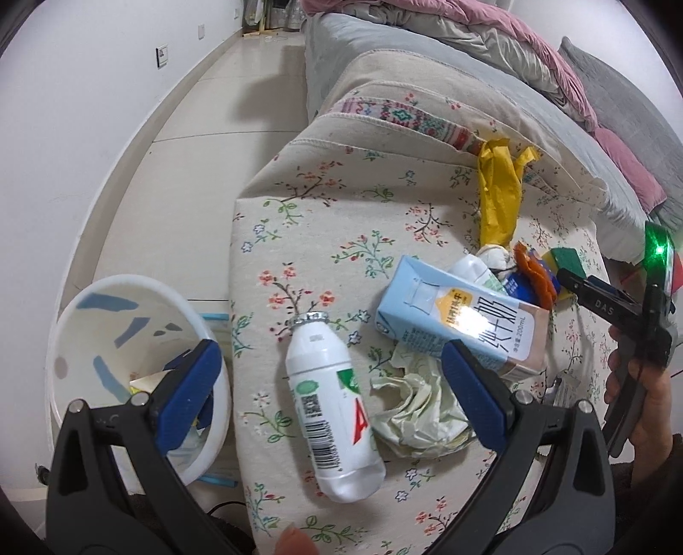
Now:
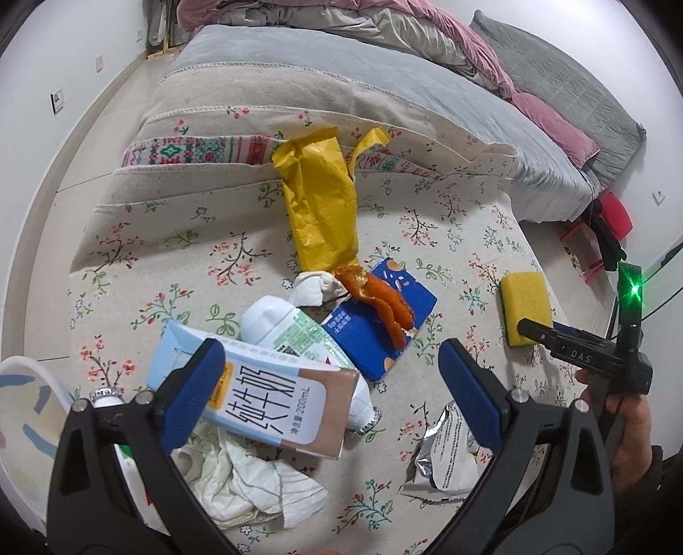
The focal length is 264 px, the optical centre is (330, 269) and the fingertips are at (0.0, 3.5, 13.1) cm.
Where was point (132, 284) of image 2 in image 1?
[331, 221]
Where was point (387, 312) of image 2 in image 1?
[543, 284]
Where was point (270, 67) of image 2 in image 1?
[466, 75]
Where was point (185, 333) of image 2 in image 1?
[427, 267]
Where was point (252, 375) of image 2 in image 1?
[487, 304]
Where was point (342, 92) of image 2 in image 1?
[513, 112]
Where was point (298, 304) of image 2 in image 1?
[488, 266]
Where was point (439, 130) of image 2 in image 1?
[563, 158]
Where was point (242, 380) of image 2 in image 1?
[479, 308]
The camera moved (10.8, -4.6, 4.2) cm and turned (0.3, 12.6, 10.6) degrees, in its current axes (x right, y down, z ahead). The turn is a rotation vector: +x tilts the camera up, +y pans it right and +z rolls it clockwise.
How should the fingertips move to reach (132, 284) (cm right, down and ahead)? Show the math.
Same point in image 1: (331, 221)
Lens distortion: too large to triangulate
Estimated depth ≈ 17.0 cm
Right of the camera ≈ -16.2 cm
Down from the camera ≈ 1.2 cm
From the fingertips = (right, down, depth) - fingertips = (-16.2, 1.2, 17.0) - (0.0, 3.5, 13.1) = (-16.2, -2.3, 3.9) cm
Between the fingers? no
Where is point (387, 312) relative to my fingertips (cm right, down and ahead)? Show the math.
Same point in image 1: (543, 284)
Lens distortion: too large to triangulate
Estimated depth ≈ 17.6 cm
Right of the camera = (x - centre x) · depth / focal length = (387 - 330) · 17.6 / 264 = 3.8 cm
Down from the camera = (y - centre y) · depth / focal length = (312 - 269) · 17.6 / 264 = 2.9 cm
From the fingertips = (right, down, depth) - fingertips = (3.8, 2.9, 17.6) - (0.0, 3.5, 13.1) = (3.8, -0.6, 4.5) cm
Between the fingers? no
